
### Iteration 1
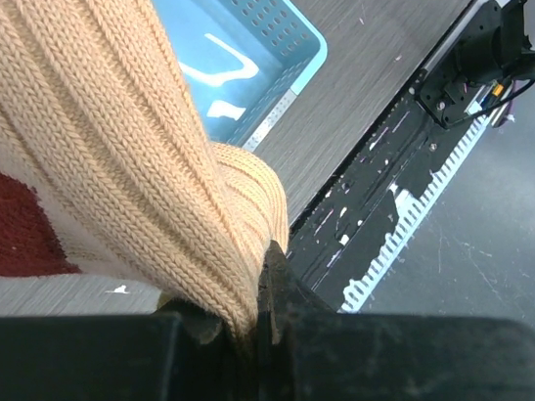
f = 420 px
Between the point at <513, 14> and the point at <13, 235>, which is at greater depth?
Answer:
the point at <513, 14>

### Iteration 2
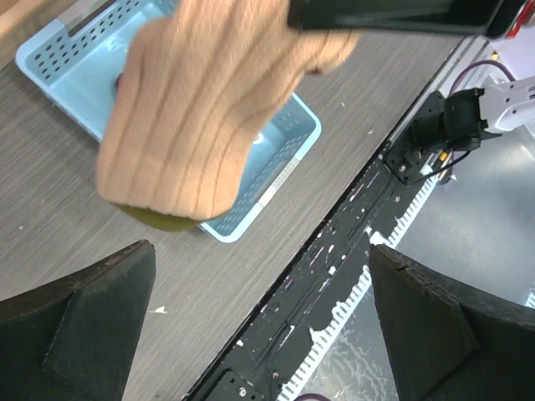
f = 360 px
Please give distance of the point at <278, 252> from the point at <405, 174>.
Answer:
0.27 m
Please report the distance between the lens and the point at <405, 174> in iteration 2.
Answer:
0.63 m
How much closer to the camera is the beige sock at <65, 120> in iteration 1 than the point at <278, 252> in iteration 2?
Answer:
0.47 m
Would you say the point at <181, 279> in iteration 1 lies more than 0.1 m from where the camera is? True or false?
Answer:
false
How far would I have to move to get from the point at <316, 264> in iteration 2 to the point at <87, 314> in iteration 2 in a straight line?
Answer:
0.49 m
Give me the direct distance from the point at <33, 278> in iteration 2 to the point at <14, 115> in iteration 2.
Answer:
0.19 m
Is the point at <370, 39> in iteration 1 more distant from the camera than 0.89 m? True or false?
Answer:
false
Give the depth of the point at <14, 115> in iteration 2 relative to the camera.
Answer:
0.42 m
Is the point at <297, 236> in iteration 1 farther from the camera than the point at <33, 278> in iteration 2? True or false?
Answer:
true
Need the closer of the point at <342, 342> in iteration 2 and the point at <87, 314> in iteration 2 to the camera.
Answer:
the point at <87, 314> in iteration 2
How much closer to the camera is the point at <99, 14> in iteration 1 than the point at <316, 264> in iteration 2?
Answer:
0.49 m
